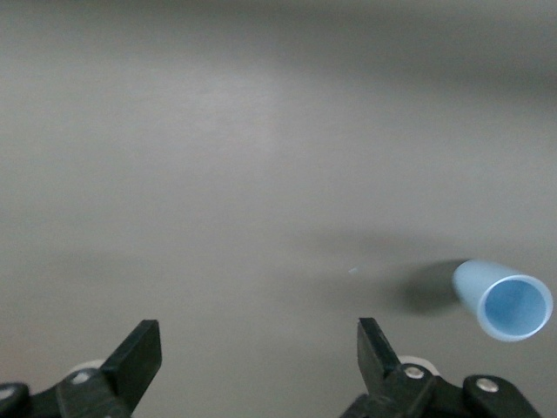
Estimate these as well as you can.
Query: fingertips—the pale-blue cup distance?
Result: approximately 362 mm
